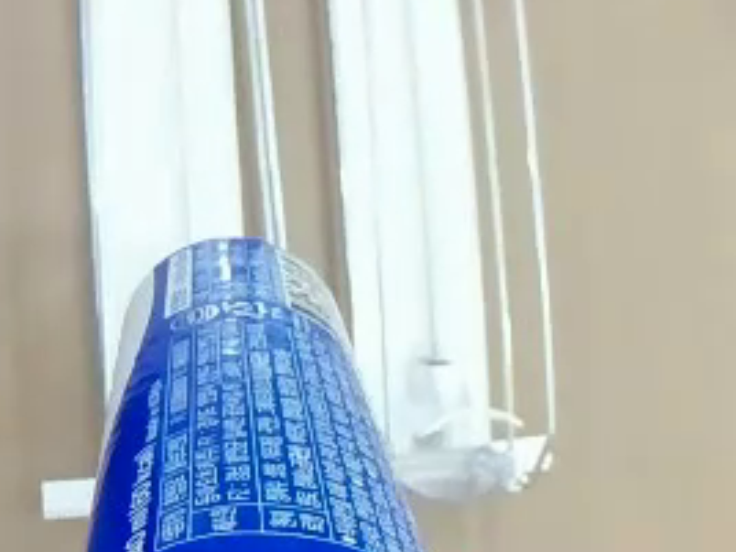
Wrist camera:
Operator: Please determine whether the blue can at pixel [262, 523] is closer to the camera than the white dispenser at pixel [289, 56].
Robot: Yes
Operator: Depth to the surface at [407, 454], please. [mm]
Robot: 469
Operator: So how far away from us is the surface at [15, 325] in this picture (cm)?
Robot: 43.2
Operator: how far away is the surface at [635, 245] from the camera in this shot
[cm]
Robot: 51.3
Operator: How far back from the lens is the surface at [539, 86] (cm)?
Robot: 50.2
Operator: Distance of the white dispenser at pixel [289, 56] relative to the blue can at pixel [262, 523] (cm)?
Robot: 37.7
